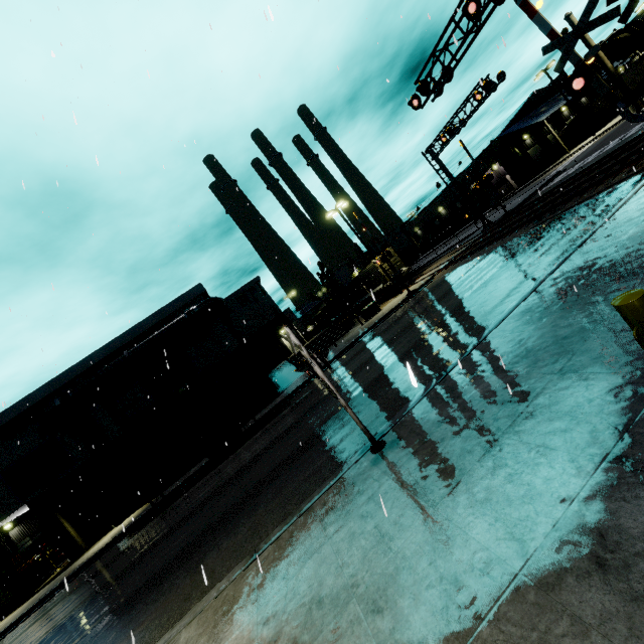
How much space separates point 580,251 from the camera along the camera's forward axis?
789 centimetres

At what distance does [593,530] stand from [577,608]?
588mm

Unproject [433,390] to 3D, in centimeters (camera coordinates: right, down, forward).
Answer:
(228, 141, 659)

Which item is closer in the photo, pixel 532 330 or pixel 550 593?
pixel 550 593

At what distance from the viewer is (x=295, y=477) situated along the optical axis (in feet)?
27.5

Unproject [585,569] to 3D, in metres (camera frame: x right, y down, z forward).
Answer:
(1.87, 1.75, 2.28)

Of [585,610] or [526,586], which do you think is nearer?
[585,610]

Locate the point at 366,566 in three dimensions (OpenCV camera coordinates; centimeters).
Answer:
(51, 280, 369)

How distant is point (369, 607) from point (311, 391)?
1496cm

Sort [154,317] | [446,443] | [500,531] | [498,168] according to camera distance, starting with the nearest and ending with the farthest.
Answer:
[500,531] < [446,443] < [154,317] < [498,168]

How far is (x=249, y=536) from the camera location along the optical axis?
23.5 feet

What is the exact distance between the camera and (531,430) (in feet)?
12.4

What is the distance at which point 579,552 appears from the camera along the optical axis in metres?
2.39

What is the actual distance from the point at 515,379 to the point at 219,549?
751 centimetres

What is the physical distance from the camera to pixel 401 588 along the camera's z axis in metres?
3.13

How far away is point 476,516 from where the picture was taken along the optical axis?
3.27m

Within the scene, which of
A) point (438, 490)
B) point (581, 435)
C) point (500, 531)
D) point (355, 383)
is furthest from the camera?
point (355, 383)

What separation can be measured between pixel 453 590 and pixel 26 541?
4103 cm

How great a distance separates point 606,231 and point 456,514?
322 inches

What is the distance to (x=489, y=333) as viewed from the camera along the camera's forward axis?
7.19 meters

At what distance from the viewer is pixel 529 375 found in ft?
15.6

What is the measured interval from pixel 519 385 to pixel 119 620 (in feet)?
35.4

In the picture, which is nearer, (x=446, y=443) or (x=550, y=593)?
(x=550, y=593)
